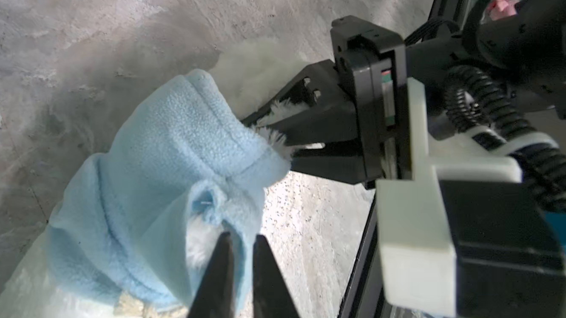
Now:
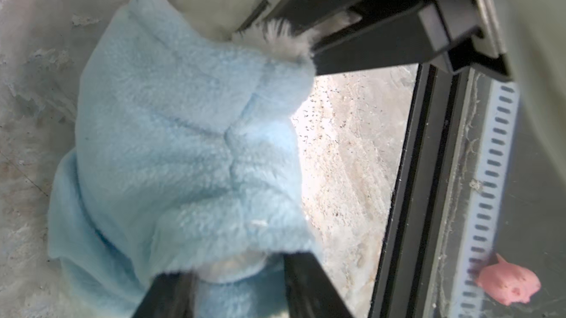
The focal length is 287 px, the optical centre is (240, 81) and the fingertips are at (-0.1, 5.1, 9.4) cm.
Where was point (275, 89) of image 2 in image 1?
[267, 164]
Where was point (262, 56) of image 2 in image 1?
[266, 144]
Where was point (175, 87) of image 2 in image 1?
[212, 139]
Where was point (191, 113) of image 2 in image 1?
[215, 157]
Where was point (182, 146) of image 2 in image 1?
[200, 174]
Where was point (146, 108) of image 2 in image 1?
[186, 143]
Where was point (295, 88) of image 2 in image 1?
[277, 169]
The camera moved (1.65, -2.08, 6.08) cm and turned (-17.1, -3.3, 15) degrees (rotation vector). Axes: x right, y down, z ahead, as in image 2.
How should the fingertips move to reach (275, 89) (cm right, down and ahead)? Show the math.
Same point in image 1: (267, 164)
Lens distortion: small, but non-square pixels can throw off triangulation
Estimated depth ≈ 9.3 cm
Right of the camera = (x - centre x) × depth / focal length = (275 - 240) × 9.3 / 287 = 1.1 cm
Down from the camera = (y - centre y) × depth / focal length = (89 - 81) × 9.3 / 287 = 0.3 cm
From the fingertips = (right, down, depth) - fingertips = (1.1, 0.3, 9.3) - (-0.1, 5.1, 9.4) = (1.2, -4.8, -0.1) cm
Would closing now pinch that exact spot? no
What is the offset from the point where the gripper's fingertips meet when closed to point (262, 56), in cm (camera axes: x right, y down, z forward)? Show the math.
Same point in image 1: (266, 144)
Lens distortion: small, but non-square pixels can throw off triangulation
Estimated depth ≈ 9.3 cm
Right of the camera = (x - centre x) × depth / focal length = (262 - 240) × 9.3 / 287 = 0.7 cm
Down from the camera = (y - centre y) × depth / focal length = (56 - 81) × 9.3 / 287 = -0.8 cm
From the fingertips = (right, down, depth) - fingertips = (0.7, -0.8, 9.3) - (-0.1, 5.1, 9.4) = (0.8, -5.9, -0.1) cm
Would closing now pinch that exact spot? no
